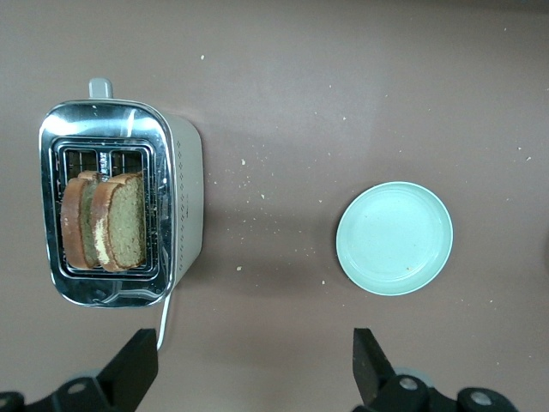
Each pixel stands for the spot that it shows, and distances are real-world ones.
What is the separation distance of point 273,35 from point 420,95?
0.26m

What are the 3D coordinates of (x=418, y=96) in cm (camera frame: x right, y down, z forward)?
(23.1, -18.6, 54.2)

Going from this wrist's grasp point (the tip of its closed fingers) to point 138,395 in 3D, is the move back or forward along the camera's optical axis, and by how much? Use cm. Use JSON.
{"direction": "back", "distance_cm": 3.3}

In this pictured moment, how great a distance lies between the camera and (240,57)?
52.7cm

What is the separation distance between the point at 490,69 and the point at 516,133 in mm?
116

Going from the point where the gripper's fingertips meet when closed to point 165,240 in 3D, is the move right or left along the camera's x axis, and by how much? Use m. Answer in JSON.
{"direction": "left", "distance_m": 0.122}

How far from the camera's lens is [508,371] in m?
0.63

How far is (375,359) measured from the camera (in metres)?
0.12

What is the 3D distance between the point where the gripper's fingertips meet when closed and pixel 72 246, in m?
0.27

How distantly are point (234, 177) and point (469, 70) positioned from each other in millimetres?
422

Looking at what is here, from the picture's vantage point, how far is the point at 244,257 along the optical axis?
582 mm

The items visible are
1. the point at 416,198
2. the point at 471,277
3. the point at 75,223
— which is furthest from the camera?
the point at 471,277

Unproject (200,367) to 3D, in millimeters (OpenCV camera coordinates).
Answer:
(-144, 295, 618)

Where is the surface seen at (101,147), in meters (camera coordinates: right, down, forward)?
(-0.197, -0.070, 0.371)

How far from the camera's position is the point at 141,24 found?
517 millimetres

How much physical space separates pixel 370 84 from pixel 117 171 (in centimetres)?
40.3

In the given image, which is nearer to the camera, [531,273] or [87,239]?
[87,239]

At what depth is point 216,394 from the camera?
62.8cm

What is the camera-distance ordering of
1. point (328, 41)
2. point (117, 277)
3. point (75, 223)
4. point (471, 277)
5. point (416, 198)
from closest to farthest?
1. point (75, 223)
2. point (117, 277)
3. point (328, 41)
4. point (416, 198)
5. point (471, 277)

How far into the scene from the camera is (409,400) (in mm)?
96

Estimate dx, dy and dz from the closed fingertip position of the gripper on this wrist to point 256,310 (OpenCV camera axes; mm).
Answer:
(-26, 119, 435)

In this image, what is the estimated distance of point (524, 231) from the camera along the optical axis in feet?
1.92

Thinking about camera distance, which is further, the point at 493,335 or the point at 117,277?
the point at 493,335

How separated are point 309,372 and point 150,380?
1.799ft

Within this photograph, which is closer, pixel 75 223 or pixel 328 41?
pixel 75 223

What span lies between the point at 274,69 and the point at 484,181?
404mm

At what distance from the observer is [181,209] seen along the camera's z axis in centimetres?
41.6
